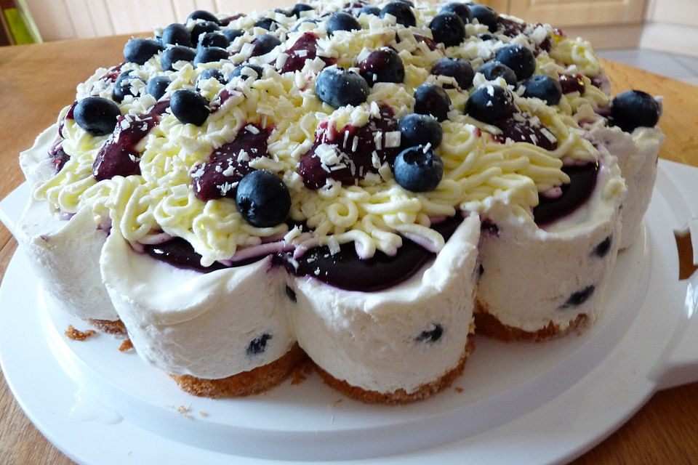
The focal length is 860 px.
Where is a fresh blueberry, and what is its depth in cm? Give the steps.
Location: (263, 199)
Edges: (246, 174), (279, 224)
Size in the image = √((279 − 246)² + (224 − 174)²) = 60 px
Actual size ≈ 1.7 cm
Distance = focal length × actual size / size in the image = 860 × 1.7 / 60 = 24.4 cm
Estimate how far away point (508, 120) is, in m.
0.277
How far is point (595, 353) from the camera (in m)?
0.272
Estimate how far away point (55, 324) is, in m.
0.297
